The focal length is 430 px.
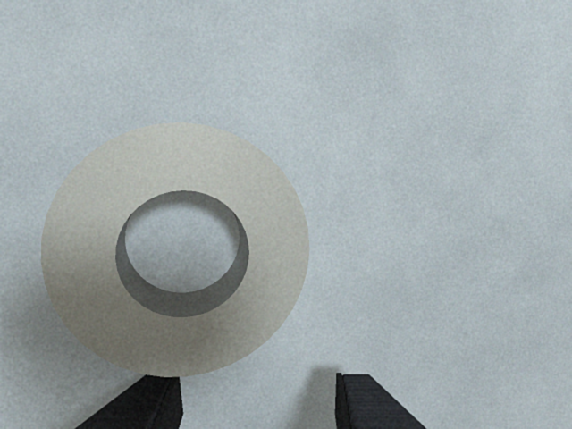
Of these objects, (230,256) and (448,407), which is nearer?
(230,256)

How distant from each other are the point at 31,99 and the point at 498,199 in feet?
0.47

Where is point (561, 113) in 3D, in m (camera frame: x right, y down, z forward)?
(0.094, -0.034, 0.148)

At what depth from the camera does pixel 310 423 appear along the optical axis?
0.14 m

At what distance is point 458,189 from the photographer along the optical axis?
143 millimetres

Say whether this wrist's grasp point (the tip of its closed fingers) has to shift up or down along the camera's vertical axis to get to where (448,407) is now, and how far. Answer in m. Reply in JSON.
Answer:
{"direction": "down", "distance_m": 0.018}

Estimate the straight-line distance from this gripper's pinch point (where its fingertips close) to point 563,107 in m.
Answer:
0.14

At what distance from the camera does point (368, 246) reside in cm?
13.9

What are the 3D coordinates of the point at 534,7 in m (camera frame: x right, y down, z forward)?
(0.080, -0.067, 0.140)

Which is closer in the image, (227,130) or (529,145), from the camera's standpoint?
(227,130)

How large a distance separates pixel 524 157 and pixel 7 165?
15.7 cm

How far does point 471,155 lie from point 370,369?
7.9 cm

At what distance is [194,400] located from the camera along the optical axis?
0.13 metres

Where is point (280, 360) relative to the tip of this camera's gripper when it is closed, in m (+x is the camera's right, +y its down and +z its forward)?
(0.006, -0.005, 0.014)

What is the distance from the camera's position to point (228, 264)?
5.08 inches

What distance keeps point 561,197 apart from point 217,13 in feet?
0.43

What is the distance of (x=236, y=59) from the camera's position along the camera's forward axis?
12.1 cm

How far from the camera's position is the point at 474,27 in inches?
5.35

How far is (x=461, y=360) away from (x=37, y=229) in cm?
14.3

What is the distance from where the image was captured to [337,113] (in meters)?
0.13

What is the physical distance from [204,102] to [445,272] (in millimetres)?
96

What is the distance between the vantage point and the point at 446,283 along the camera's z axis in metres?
0.15

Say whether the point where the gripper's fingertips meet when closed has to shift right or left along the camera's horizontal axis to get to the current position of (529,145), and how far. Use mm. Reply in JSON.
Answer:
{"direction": "right", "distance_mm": 91}

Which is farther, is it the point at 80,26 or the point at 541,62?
the point at 541,62

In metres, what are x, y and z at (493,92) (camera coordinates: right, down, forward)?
(0.068, -0.040, 0.141)
